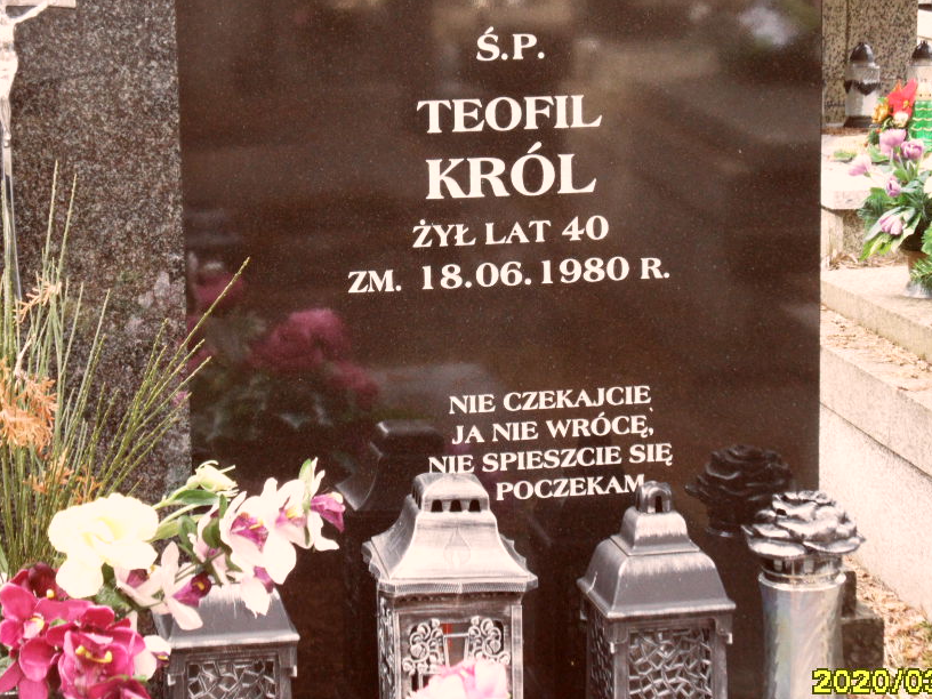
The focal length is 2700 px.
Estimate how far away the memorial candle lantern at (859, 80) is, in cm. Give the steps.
Edge pixels: (862, 42), (862, 128)
Actual size ≈ 21.4 cm
Size in pixels = 128 − 42 = 86 px
Distance = focal length × actual size ÷ size in pixels = 2700 × 21.4 ÷ 86 = 671.9 cm
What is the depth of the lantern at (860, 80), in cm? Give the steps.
Edge pixels: (862, 42), (862, 128)
Actual size ≈ 21.5 cm
Size in pixels = 128 − 42 = 86 px
Distance = focal length × actual size ÷ size in pixels = 2700 × 21.5 ÷ 86 = 675.0 cm
